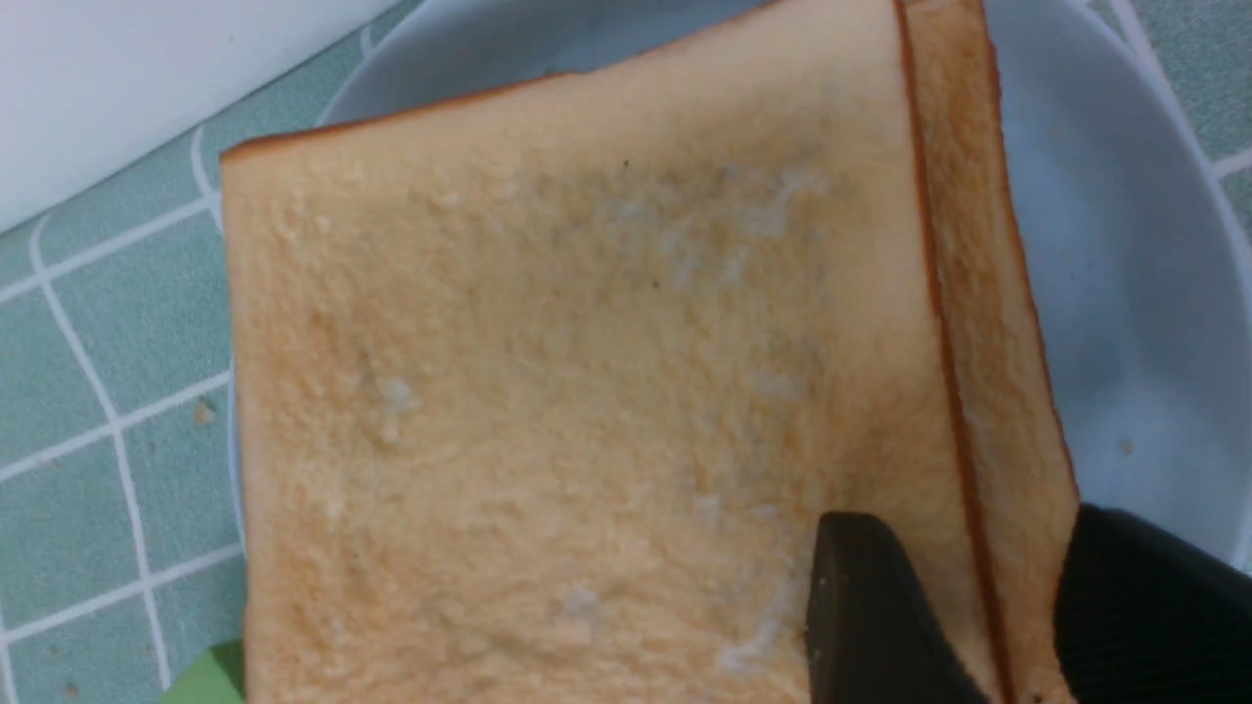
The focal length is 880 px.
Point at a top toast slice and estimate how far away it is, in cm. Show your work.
Pixel: (586, 392)
Edge pixels: (237, 386), (1042, 346)
Size in pixels = √((1042 - 237)² + (386 - 346)²) = 806 px
Physical size ≈ 12.3 cm
Distance from the camera = focal length × physical size / size in pixels = 880 × 12.3 / 806 = 13.4 cm
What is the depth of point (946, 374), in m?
0.121
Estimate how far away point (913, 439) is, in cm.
12.0
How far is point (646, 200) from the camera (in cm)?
13.3
